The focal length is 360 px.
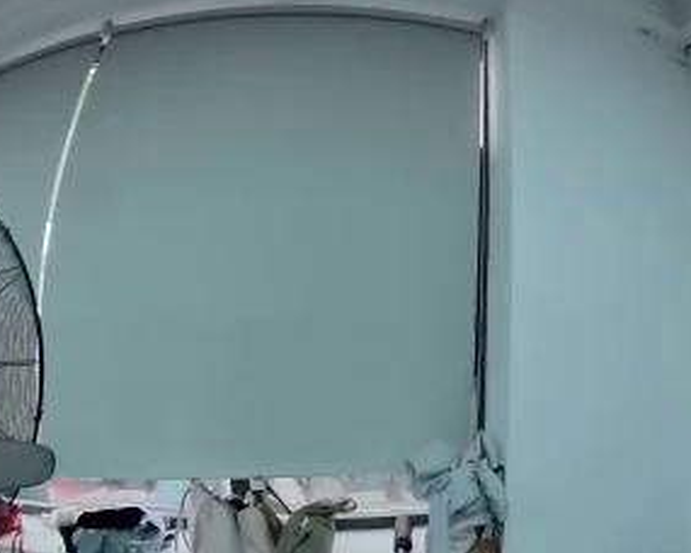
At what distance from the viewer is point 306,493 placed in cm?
124.8

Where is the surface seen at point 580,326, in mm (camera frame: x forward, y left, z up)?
(1045, -763, -128)

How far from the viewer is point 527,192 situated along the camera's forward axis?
1158 mm

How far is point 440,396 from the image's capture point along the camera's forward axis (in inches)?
49.96

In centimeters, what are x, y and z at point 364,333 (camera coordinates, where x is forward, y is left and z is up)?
(132.3, -6.5, -19.9)

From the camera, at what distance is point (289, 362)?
1307 millimetres

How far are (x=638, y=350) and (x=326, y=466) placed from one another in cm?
123.1

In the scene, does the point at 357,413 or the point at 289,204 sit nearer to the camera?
the point at 357,413

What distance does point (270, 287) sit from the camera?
53.67 inches

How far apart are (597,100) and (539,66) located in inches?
10.39

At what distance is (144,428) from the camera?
1.270m

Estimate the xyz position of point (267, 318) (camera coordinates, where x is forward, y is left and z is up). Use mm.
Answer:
(1340, 274, -142)

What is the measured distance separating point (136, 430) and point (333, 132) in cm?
130.4

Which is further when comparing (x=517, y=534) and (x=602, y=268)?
(x=602, y=268)

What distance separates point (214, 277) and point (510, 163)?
1.088 m

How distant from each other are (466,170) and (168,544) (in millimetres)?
1793

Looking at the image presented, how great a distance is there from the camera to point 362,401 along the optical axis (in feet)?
4.176

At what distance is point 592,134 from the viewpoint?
1.209 metres

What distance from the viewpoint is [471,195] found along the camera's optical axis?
4.678 ft

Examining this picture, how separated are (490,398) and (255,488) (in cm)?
91.6
